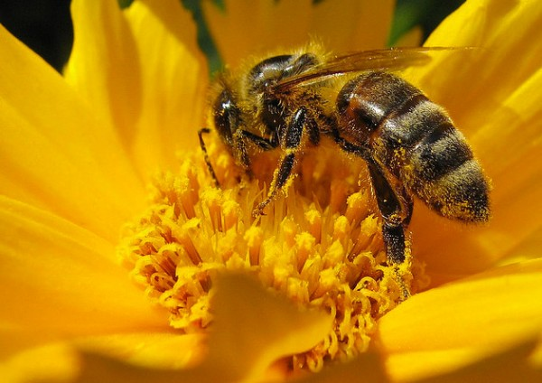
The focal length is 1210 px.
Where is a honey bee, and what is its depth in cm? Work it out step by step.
Location: (356, 127)
Edge pixels: (218, 79), (486, 184)
Apparent span = √((486 - 218)² + (184 - 79)²) = 288 px
True span ≈ 1.3 cm
Distance from the camera = focal length × true span / apparent span = 1210 × 1.3 / 288 = 5.5 cm
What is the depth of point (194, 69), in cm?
6.4
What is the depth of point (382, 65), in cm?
5.5
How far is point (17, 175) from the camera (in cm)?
5.5
